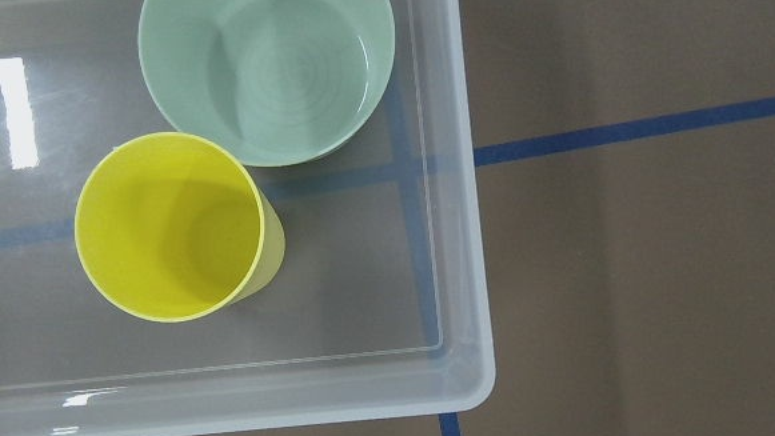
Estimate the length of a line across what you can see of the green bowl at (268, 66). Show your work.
True size ≈ 12.0 cm
Edges: (143, 70), (390, 70)
Size in the image = 390 - 143 = 247 px
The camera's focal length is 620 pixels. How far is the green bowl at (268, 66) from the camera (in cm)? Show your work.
Depth = focal length × true size / size in the image = 620 × 12.0 / 247 = 30.1 cm
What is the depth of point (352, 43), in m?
0.332
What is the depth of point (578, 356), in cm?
33.2
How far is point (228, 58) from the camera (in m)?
0.331
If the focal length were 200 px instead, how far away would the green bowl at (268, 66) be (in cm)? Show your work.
Depth = focal length × true size / size in the image = 200 × 12.0 / 247 = 9.7 cm
